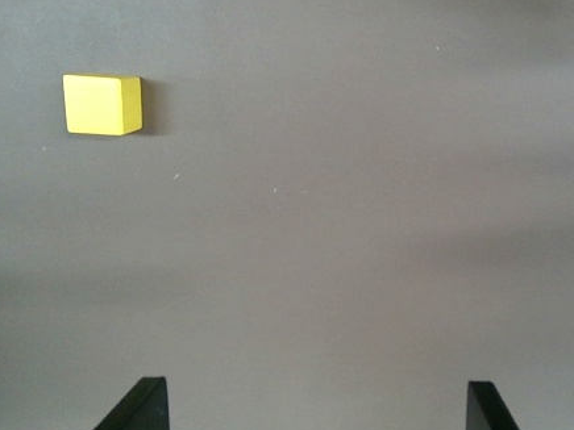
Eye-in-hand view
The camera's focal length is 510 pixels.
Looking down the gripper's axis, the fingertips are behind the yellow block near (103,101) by 29.5 centimetres.
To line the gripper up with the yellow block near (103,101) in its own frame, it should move 20.7 centimetres to the left and 12.0 centimetres up.
